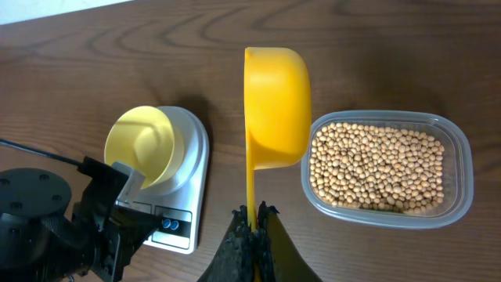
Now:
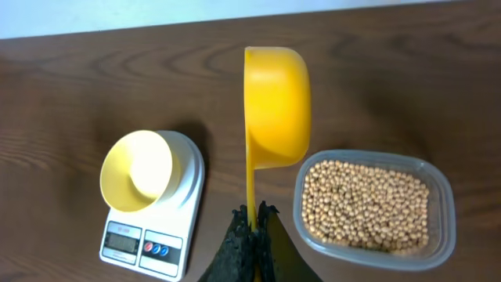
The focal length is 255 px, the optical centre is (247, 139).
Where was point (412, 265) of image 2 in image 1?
[426, 224]
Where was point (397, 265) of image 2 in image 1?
[410, 224]
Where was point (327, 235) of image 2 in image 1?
[337, 199]
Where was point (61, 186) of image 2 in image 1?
[70, 169]
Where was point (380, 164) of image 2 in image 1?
[391, 122]
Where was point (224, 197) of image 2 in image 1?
[230, 168]
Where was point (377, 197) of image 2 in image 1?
[388, 158]
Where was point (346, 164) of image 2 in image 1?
[354, 126]
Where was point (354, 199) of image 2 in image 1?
[364, 161]
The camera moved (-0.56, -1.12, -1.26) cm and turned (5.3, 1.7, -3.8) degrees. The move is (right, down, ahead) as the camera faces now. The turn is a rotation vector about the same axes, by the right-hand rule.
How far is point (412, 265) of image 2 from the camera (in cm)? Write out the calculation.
Match in image 1: (426, 224)
Lens distortion: small
Corrected for the turn = (426, 224) rotated by (-5.3, -1.7, 3.8) degrees = (415, 261)
Parallax in y = 261 - 265 = -4 px, too small to triangulate
Depth: about 25.0 cm
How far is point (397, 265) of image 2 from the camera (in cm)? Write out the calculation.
Match in image 1: (410, 224)
Lens distortion: small
Corrected for the turn = (410, 224) rotated by (-5.3, -1.7, 3.8) degrees = (399, 260)
Parallax in y = 260 - 265 = -5 px, too small to triangulate
Depth: about 25.4 cm
